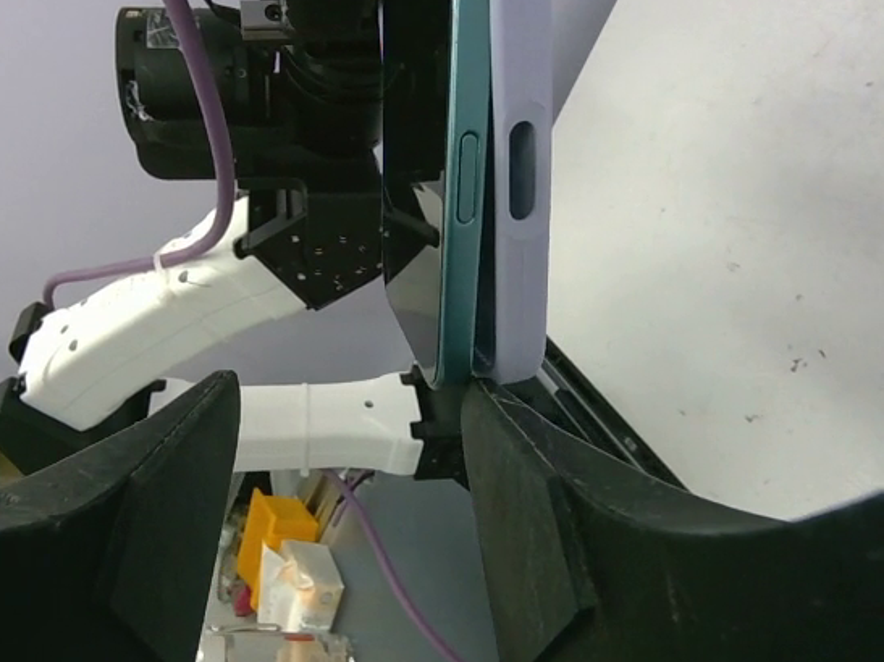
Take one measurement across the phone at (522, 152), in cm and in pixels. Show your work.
Physical size ≈ 1.0 cm
Edge pixels: (492, 151), (550, 153)
Size in the image = √((550 - 492)² + (153 - 151)²) = 58 px
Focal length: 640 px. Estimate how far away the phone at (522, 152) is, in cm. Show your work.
Depth = focal length · physical size / size in the image = 640 · 1.0 / 58 = 11.0 cm
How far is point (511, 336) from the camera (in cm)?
11.6
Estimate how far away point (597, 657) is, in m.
0.070
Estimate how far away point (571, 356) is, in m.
0.561
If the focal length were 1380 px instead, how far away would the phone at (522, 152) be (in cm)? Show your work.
Depth = focal length · physical size / size in the image = 1380 · 1.0 / 58 = 23.8 cm
